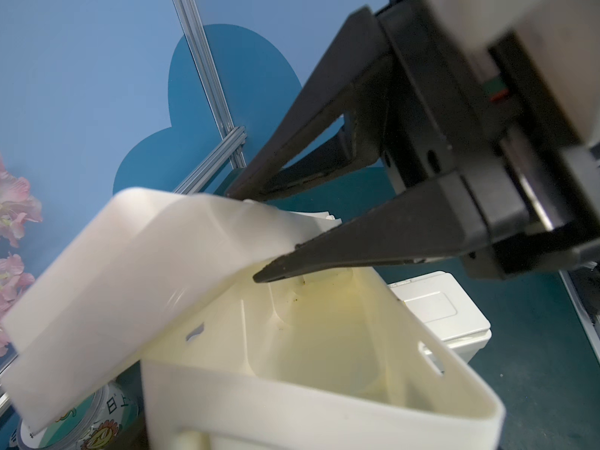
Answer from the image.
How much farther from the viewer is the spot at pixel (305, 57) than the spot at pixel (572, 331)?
26.8 cm

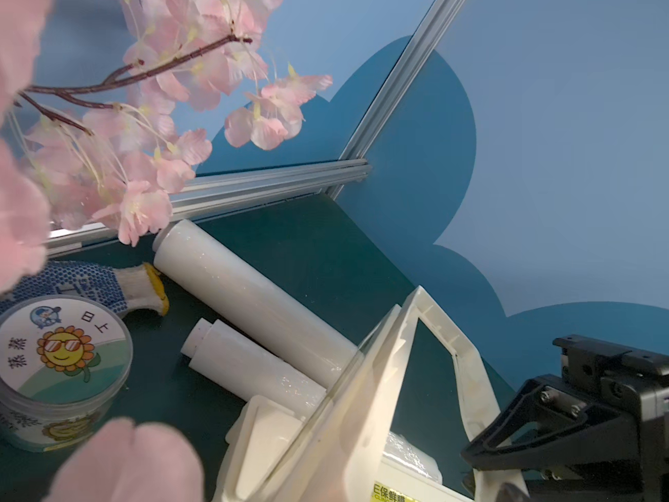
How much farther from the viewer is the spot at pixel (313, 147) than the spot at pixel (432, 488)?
33.2 cm

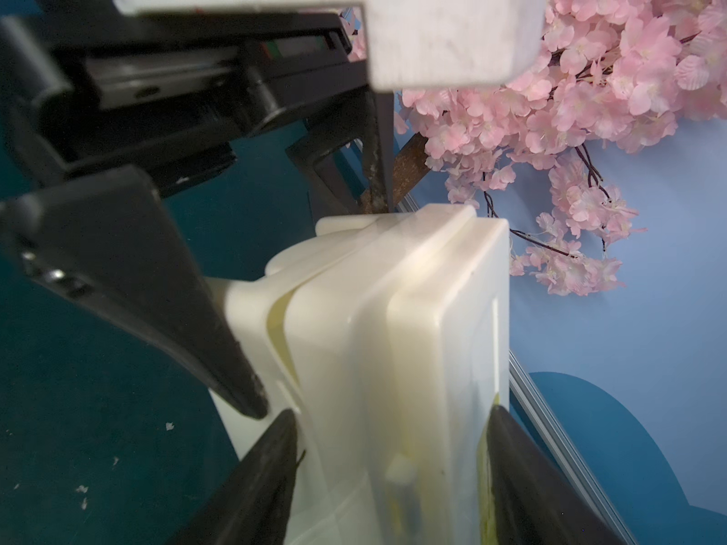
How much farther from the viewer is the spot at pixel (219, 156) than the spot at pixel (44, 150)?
4.9 cm

